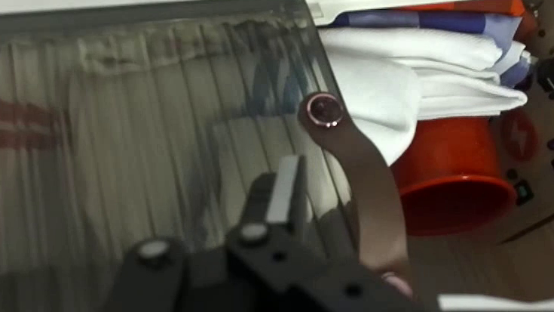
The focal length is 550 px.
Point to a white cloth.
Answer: (381, 92)
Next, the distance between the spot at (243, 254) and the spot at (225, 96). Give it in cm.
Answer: 13.9
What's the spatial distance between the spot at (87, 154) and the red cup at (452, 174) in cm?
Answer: 20.4
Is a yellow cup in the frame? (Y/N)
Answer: N
